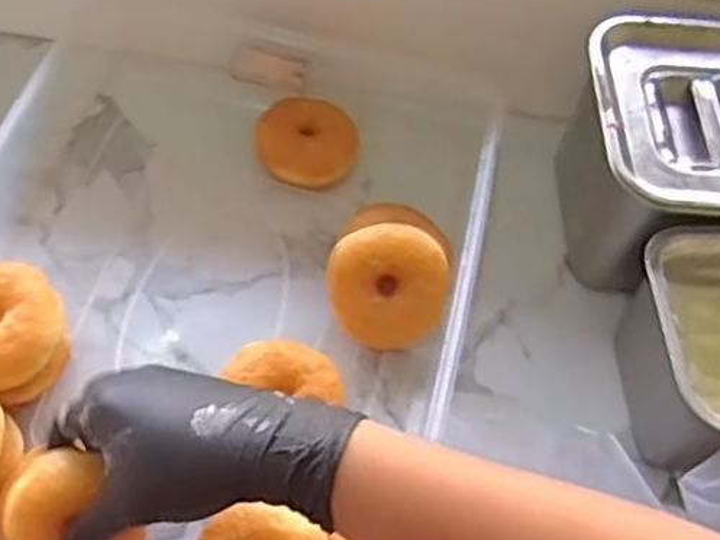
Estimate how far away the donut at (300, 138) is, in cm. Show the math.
Opposite edges: (254, 143), (360, 143)
Actual size ≈ 7.1 cm
Size in the image = 360 − 254 = 106 px
Focal length ≈ 890 px
Distance = focal length × actual size ÷ size in the image = 890 × 7.1 ÷ 106 = 59.6 cm
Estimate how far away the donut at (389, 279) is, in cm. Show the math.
Opposite edges: (388, 222), (388, 351)
Actual size ≈ 7.7 cm
Size in the image = 351 − 222 = 129 px
Distance = focal length × actual size ÷ size in the image = 890 × 7.7 ÷ 129 = 53.1 cm
